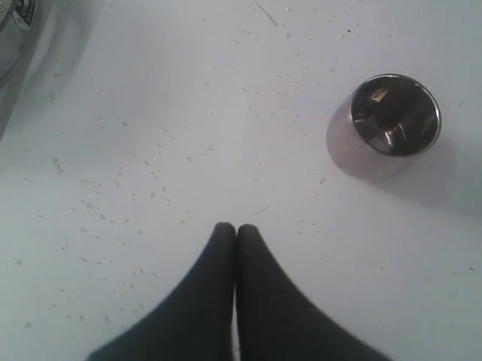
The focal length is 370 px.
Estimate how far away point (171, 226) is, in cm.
32.3
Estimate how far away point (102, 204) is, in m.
0.328
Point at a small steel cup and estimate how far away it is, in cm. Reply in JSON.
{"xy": [387, 123], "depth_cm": 32.3}
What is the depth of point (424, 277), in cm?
31.4
